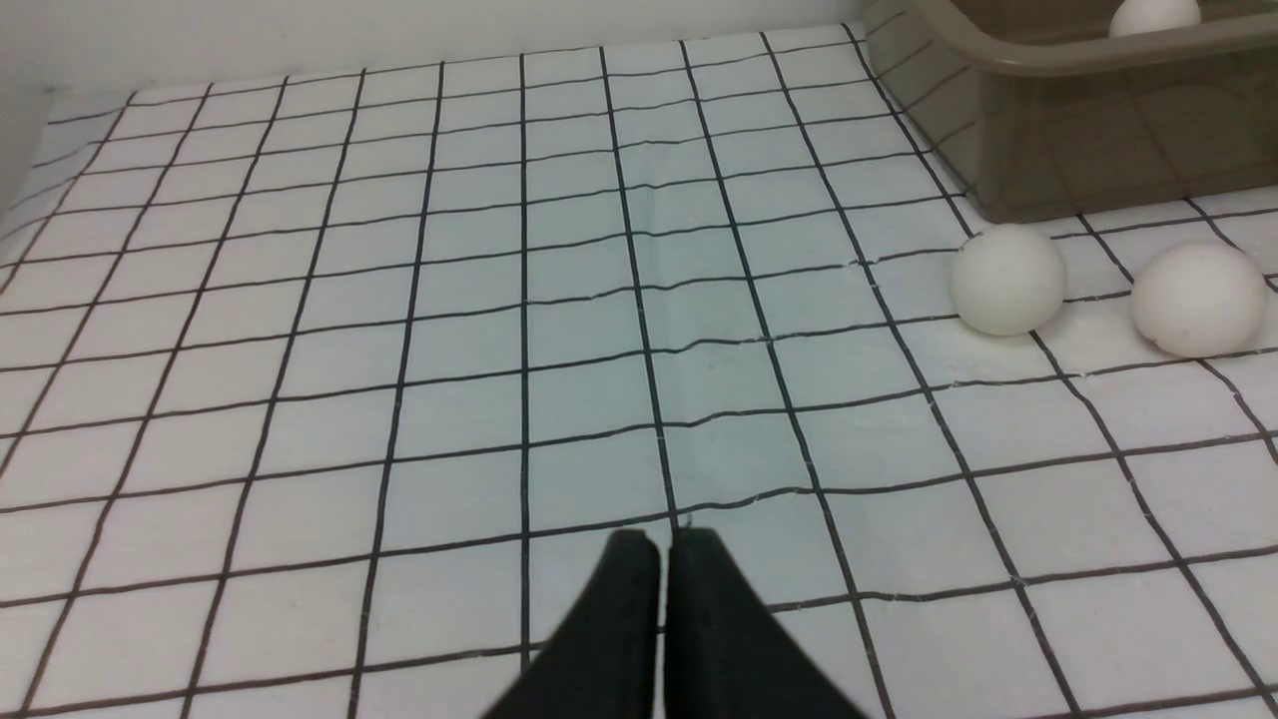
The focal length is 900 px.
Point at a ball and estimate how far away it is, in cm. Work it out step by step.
Location: (1009, 263)
Edge pixels: (1007, 225), (1007, 335)
Apparent size = 335 - 225 = 110 px
Real size ≈ 3.9 cm
Depth = focal length · real size / apparent size = 900 · 3.9 / 110 = 31.9 cm
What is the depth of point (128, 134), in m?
0.501
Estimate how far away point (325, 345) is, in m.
0.360
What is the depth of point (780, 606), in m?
0.258
